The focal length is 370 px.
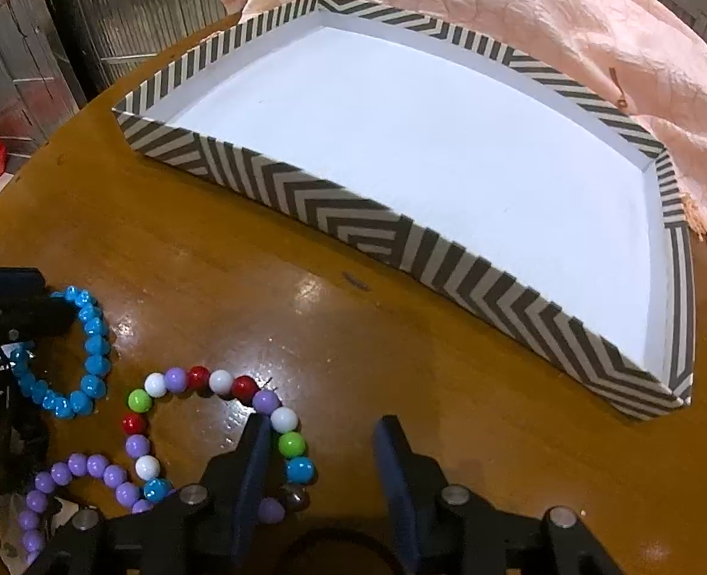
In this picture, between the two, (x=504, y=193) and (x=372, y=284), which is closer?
(x=372, y=284)

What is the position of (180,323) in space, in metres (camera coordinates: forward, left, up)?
(0.139, 0.072, -0.014)

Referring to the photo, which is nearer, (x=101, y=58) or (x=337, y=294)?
(x=337, y=294)

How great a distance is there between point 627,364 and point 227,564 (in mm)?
142

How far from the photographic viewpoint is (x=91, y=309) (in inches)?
5.23

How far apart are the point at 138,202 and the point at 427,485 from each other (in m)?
0.19

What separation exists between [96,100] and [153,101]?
133 millimetres

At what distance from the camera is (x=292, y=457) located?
115 mm

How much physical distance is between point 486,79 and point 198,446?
1.040 ft

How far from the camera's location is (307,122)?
204 mm

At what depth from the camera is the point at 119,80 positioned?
0.26m

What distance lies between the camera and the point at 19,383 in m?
0.11

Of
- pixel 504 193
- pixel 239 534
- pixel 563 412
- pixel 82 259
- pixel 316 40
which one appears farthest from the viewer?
pixel 316 40

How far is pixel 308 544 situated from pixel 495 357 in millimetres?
103

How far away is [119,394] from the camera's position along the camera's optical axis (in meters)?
0.12

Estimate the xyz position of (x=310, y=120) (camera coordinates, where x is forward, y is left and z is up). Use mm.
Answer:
(205, 24, 102)

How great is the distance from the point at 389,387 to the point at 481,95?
0.23 m

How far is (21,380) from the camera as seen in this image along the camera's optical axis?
0.11 meters

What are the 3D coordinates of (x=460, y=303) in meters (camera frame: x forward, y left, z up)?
(0.148, -0.044, -0.006)

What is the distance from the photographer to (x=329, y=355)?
13.8 centimetres

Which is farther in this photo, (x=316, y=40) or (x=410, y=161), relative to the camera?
(x=316, y=40)

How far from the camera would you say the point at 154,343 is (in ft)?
0.44

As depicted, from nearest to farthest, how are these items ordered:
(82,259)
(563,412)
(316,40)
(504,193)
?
(563,412), (82,259), (504,193), (316,40)
